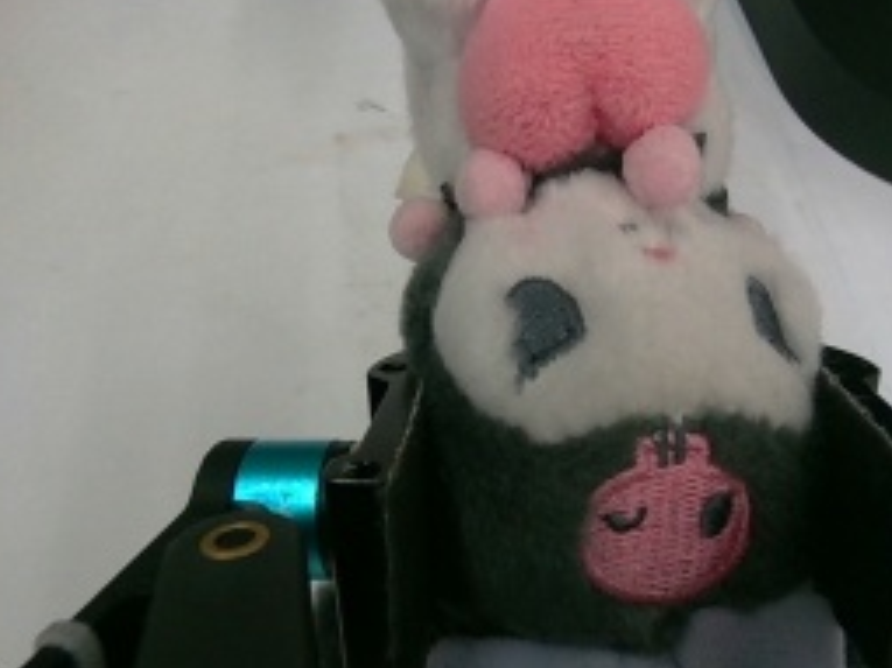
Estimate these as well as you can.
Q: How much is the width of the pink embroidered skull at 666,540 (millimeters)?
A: 14 millimeters
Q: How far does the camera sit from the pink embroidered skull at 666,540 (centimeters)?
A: 7 centimeters
